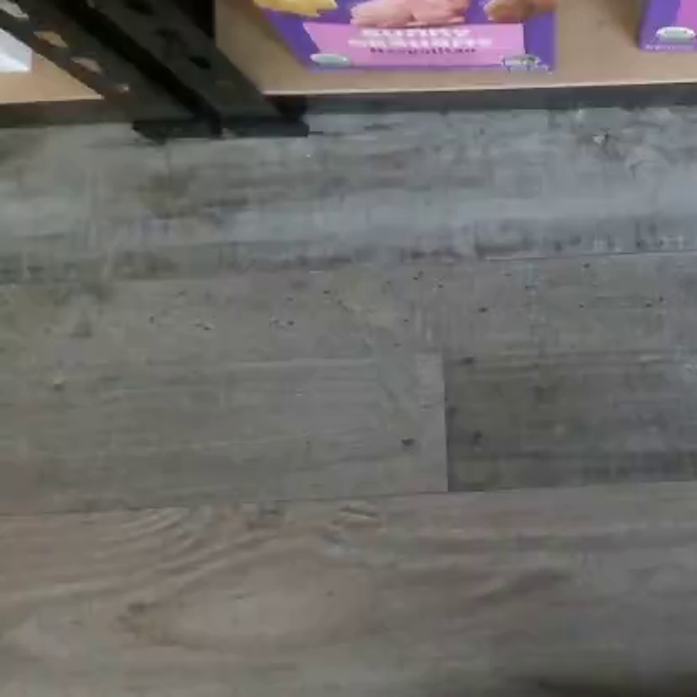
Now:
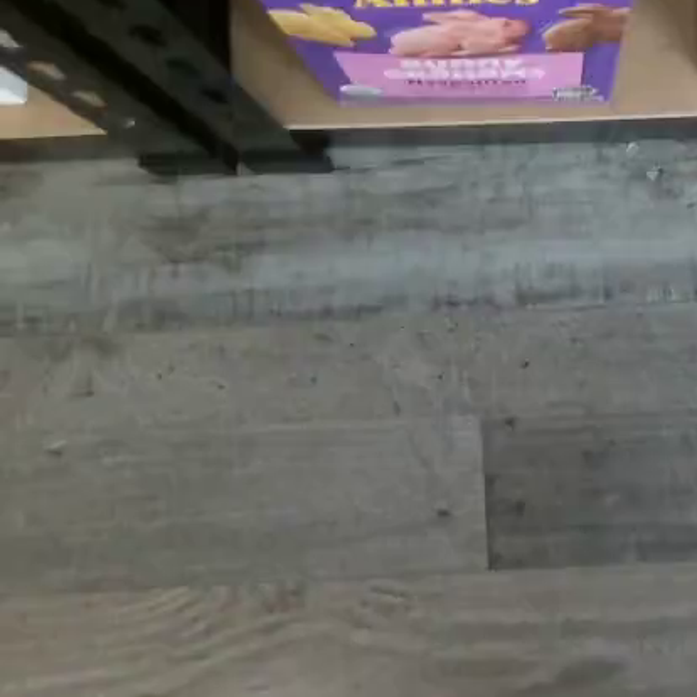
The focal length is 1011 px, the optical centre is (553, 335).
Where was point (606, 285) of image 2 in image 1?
[557, 238]
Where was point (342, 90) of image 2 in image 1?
[312, 58]
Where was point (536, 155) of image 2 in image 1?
[493, 120]
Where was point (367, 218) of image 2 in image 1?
[340, 176]
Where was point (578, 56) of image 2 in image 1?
[518, 27]
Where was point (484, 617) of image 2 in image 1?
[444, 534]
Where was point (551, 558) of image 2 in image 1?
[505, 482]
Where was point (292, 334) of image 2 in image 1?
[271, 281]
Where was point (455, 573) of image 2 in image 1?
[419, 495]
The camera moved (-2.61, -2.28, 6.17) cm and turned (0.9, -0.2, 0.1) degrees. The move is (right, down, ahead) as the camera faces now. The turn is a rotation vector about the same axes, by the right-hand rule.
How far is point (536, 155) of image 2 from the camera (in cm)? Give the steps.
In image 1: (493, 120)
Lens distortion: small
Without the rotation = (493, 120) rotated by (-0.9, 0.2, -0.1) degrees = (496, 137)
Disparity in x = 496 − 536 = -40 px
Pixels from centre = 496 − 553 = -57 px
Depth = (focal length × move right − pixels from centre × move ahead) ÷ disparity = (1011 × (-2.61) − (-57) × 6.17) ÷ (-40) = (-2638.71 − (-351.69)) ÷ (-40) = -2287.02 ÷ (-40) = 57.2 cm
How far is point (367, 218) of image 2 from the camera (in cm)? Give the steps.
In image 1: (340, 176)
Lens distortion: small
Without the rotation = (340, 176) rotated by (-0.9, 0.2, -0.1) degrees = (344, 193)
Disparity in y = 193 − 218 = -25 px
Pixels from centre = 193 − 335 = -142 px
Depth = (focal length × move down − pixels from centre × move ahead) ÷ disparity = (1011 × (-2.28) − (-142) × 6.17) ÷ (-25) = (-2305.08 − (-876.14)) ÷ (-25) = -1428.94 ÷ (-25) = 57.2 cm
